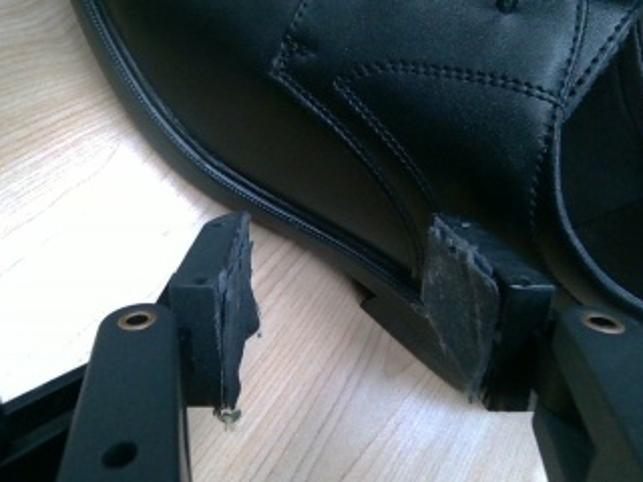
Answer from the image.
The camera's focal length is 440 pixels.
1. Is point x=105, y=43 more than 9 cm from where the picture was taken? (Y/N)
Y
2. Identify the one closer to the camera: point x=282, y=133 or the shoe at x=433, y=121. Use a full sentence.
Point x=282, y=133 and the shoe at x=433, y=121 differ in depth, and the closer of them is the shoe at x=433, y=121.
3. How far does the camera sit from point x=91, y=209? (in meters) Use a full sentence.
The camera sees point x=91, y=209 at a depth of 0.142 m.
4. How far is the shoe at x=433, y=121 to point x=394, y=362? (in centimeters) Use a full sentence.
Going straight from the shoe at x=433, y=121 to point x=394, y=362 covers 9.7 cm.
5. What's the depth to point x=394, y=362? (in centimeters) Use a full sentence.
The estimated depth of point x=394, y=362 from the camera is 16.9 cm.
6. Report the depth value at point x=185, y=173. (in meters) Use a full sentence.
The depth of point x=185, y=173 is 0.157 m.
